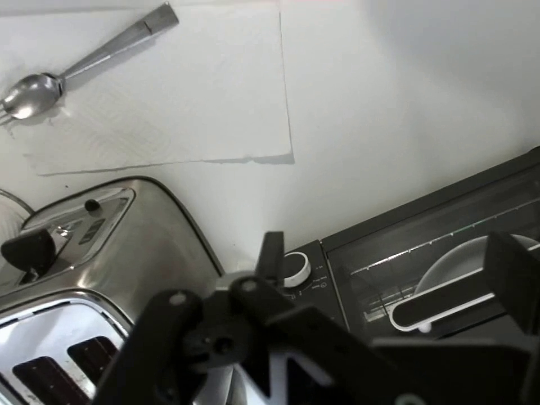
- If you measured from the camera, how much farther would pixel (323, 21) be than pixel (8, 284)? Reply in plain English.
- Looks like 2.4 in.
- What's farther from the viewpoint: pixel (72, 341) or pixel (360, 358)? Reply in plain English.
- Pixel (72, 341) is deeper.
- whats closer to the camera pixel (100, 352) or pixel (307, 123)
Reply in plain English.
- pixel (100, 352)
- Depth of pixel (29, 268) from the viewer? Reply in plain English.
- Approximately 14.1 in.
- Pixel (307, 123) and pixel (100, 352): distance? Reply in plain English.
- About 11.7 in apart.
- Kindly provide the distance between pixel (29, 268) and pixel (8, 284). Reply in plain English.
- ~0.8 in
